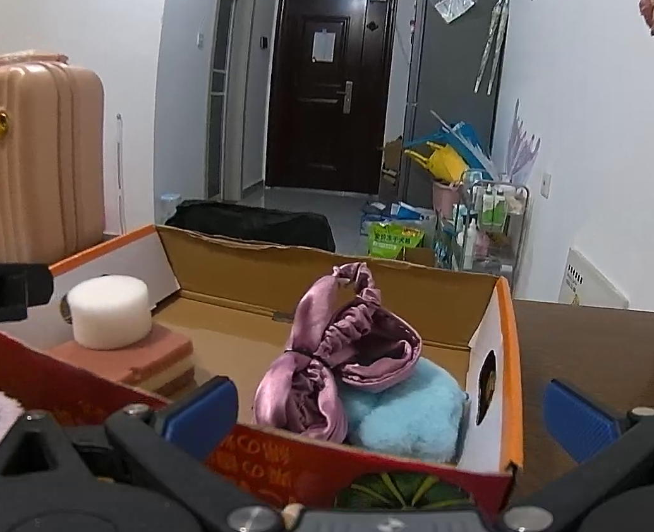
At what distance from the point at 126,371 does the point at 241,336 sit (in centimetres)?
13.4

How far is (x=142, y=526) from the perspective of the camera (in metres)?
0.053

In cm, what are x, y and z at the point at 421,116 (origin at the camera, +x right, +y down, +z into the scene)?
(56.2, -91.4, 273.7)

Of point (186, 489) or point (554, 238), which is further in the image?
point (554, 238)

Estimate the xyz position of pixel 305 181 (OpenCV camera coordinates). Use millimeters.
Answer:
(-227, -854, 4735)

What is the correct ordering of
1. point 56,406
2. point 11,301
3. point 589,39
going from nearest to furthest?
point 11,301
point 56,406
point 589,39

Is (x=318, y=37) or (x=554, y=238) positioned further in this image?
(x=318, y=37)

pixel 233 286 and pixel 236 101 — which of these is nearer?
pixel 233 286

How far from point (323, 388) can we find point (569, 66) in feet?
5.226

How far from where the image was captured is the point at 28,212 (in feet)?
1.319

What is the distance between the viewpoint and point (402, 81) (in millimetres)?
4228

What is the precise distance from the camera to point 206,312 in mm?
425

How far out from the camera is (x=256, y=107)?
4275mm

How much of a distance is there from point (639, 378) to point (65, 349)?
1.471ft

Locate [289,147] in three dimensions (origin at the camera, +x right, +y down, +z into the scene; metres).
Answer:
(-0.392, -1.183, 4.643)

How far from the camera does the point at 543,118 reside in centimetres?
168.9

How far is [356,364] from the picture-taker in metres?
0.256

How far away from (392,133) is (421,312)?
4.282m

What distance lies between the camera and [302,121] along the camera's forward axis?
4526 mm

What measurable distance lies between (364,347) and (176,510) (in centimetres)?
21.7

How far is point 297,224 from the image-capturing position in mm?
1188

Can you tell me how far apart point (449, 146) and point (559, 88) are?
0.980 metres

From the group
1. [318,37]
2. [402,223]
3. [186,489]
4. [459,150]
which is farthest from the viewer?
[318,37]
